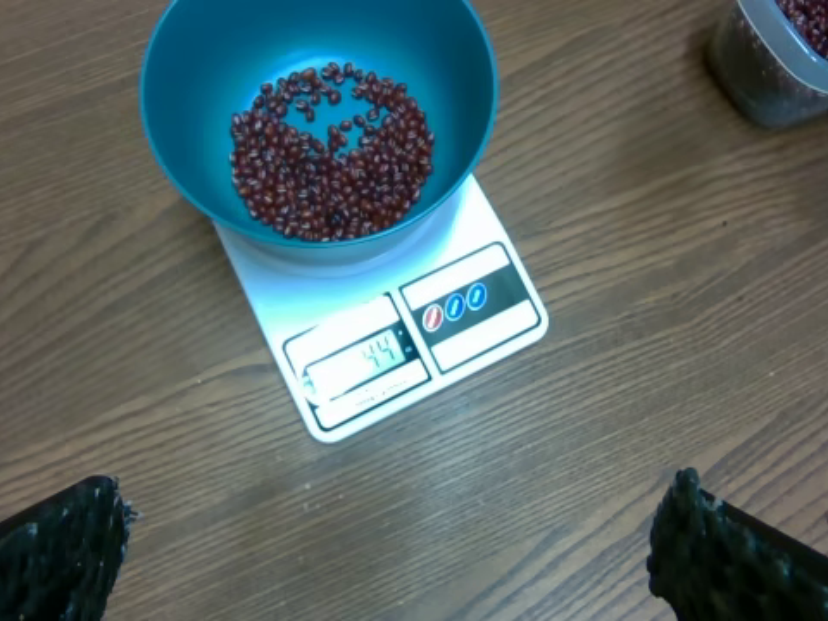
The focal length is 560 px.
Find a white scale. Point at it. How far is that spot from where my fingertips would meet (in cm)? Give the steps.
Where the fingertips would meet: pixel (393, 510), depth: about 9.5 cm
White scale: pixel (387, 326), depth: about 31.9 cm
Ahead = object depth - fingertip depth = 31.9 - 9.5 = 22.4 cm
Right of the fingertips: about -0.6 cm
Down from the fingertips: about -2.5 cm
Total distance = sqrt(ahead^2 + right^2 + down^2) = sqrt(22.4^2 + (-0.6)^2 + (-2.5)^2) = 22.5 cm
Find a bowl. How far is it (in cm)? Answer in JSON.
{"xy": [226, 45], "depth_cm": 30.0}
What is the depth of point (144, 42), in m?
0.380
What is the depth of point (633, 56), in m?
0.394
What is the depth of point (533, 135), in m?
0.375
